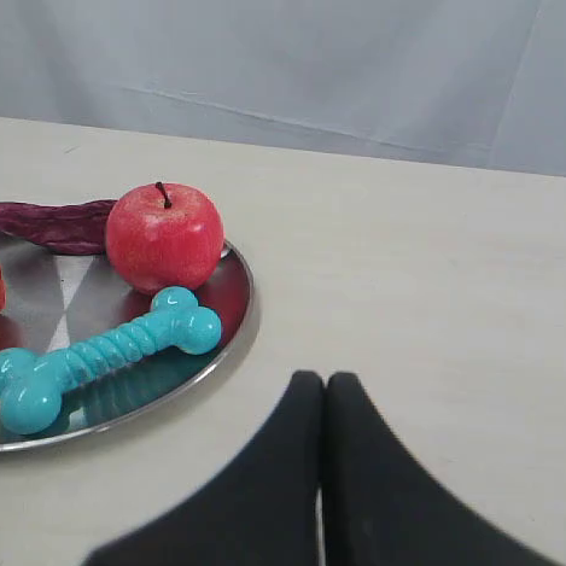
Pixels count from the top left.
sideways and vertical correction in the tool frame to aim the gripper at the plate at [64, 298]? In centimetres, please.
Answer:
18.2cm to the left and 10.5cm down
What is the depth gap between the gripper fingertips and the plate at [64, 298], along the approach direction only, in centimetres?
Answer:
31.2cm
